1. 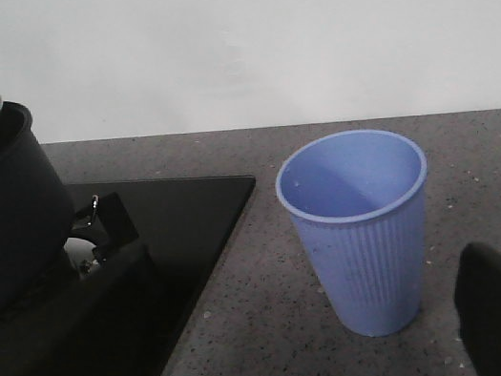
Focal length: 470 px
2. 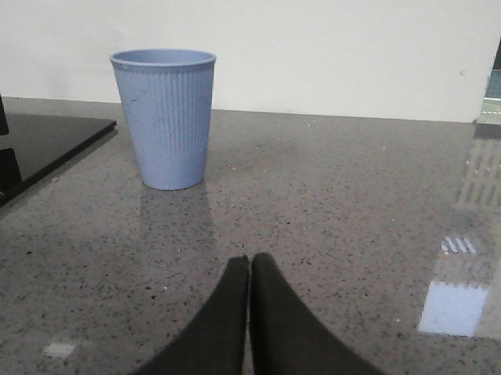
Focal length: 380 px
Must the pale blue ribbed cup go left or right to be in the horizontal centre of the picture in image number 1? Left
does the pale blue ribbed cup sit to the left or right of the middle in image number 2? Left
